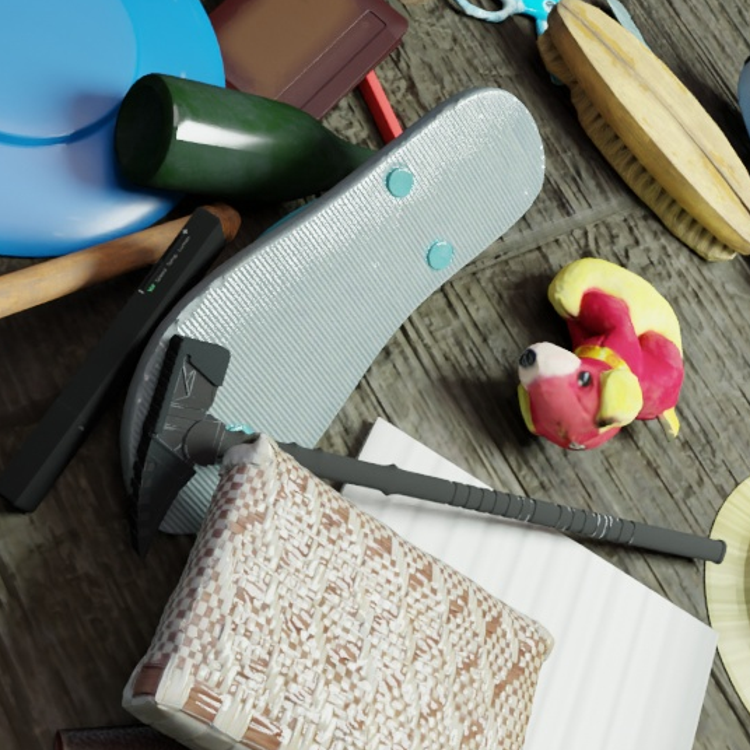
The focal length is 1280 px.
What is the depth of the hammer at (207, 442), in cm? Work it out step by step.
Edge pixels: (134, 525), (725, 543)
Real size parallel to the image plane ≈ 28.1 cm
Size in the image = √((725 - 134)² + (543 - 525)²) = 591 px
Distance = focal length × real size / size in the image = 1280 × 28.1 / 591 = 60.9 cm
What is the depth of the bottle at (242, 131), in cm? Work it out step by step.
Edge pixels: (114, 124), (369, 157)
Real size parallel to the image plane ≈ 13.3 cm
Size in the image = √((369 - 114)² + (157 - 124)²) = 257 px
Distance = focal length × real size / size in the image = 1280 × 13.3 / 257 = 66.2 cm
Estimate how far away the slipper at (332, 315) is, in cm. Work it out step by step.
Edge pixels: (129, 492), (520, 102)
Real size parallel to the image plane ≈ 26.2 cm
Size in the image = √((520 - 129)² + (492 - 102)²) = 552 px
Distance = focal length × real size / size in the image = 1280 × 26.2 / 552 = 60.8 cm
